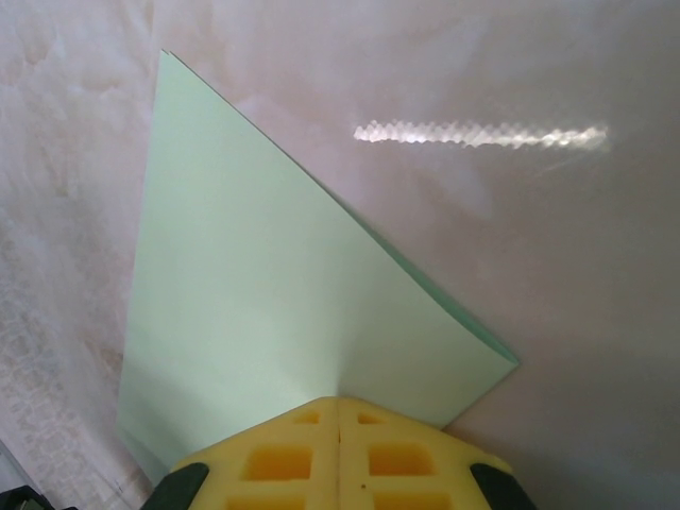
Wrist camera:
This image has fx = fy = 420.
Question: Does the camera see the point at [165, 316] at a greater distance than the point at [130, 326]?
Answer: no

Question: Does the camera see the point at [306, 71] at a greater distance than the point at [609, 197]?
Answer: yes

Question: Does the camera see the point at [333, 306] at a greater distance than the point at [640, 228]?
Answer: yes

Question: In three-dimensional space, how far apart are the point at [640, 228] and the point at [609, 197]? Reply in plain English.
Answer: I get 0.5 cm.

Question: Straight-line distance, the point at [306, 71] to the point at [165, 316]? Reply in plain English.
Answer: Just about 9.0 cm.

